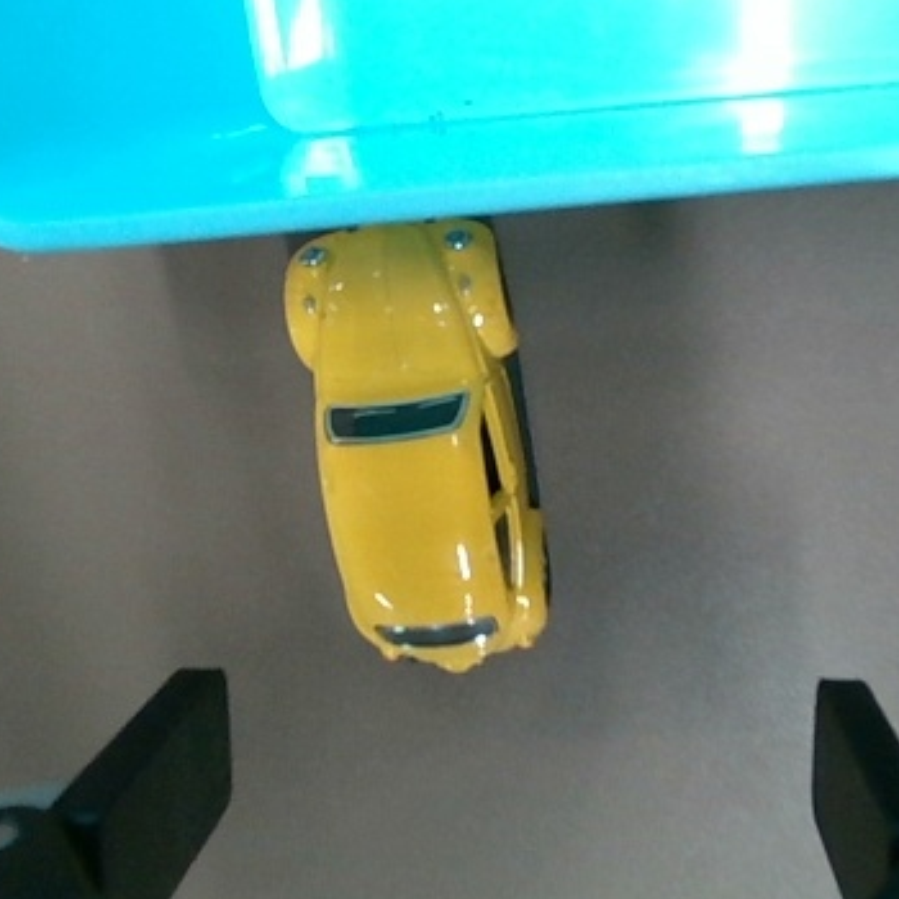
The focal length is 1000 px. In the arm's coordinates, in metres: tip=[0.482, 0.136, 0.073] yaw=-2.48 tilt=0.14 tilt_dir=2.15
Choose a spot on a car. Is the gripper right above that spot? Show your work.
Car: at (419, 476)
Spot straight below the gripper: (544, 562)
Offset right in the picture: about -0.024 m
Offset up in the picture: about 0.028 m
Picture right, in the arm's axes = (cos(yaw), sin(yaw)) = (cos(-2.48), sin(-2.48)) = (-0.789, -0.614)
Picture up, in the arm's axes = (-sin(yaw), cos(yaw)) = (0.614, -0.789)
Move = offset right * picture right + offset up * picture up = -0.024 * (-0.789, -0.614) + 0.028 * (0.614, -0.789) = (0.036, -0.007) m
Goal = tip + move = (0.482, 0.136) + (0.036, -0.007) = (0.518, 0.129) m
Distance to move = sqrt(0.036^2 + (-0.007)^2) = 0.037 m
Lined up (within 0.02 m)? 0.037 >= 0.02, so no
